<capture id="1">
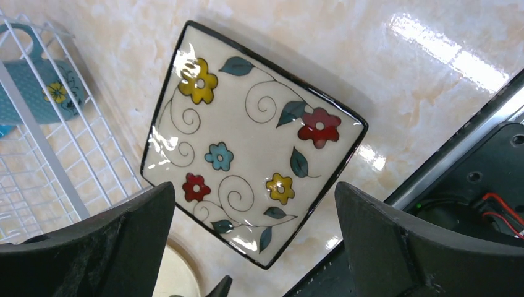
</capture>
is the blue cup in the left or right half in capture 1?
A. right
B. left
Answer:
B
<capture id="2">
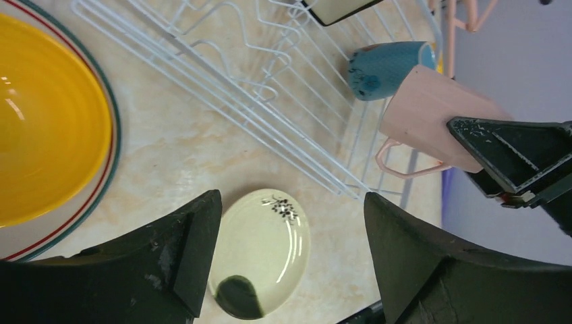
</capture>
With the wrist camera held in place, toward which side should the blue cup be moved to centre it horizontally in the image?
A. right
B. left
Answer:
B
